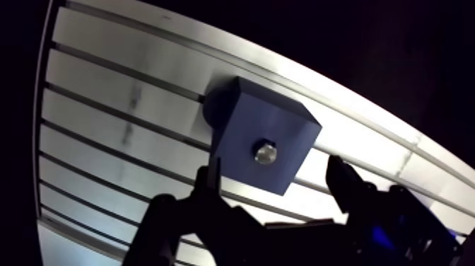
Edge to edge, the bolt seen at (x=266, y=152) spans 2 cm.
